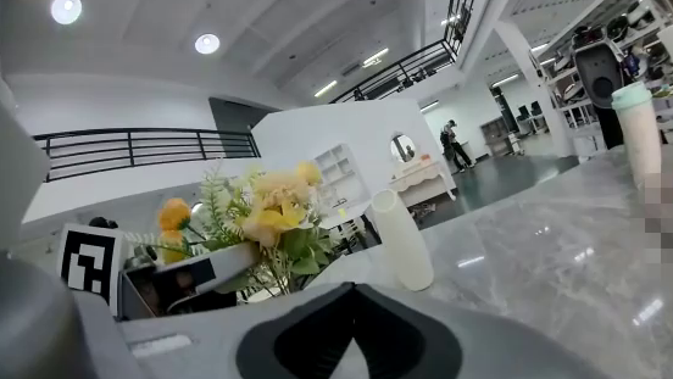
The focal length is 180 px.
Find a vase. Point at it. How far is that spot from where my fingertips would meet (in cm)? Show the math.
Where the fingertips would meet: at (340, 279), depth: about 10.7 cm
Vase: at (399, 239), depth: about 33.2 cm
Forward = object depth - fingertip depth = 33.2 - 10.7 = 22.5 cm
Right of the fingertips: about 9.5 cm
Down from the fingertips: about 3.3 cm
Distance = sqrt(forward^2 + right^2 + down^2) = sqrt(22.5^2 + 9.5^2 + 3.3^2) = 24.6 cm
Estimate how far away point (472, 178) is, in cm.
386.9
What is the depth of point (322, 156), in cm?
406.6
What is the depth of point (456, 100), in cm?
495.2
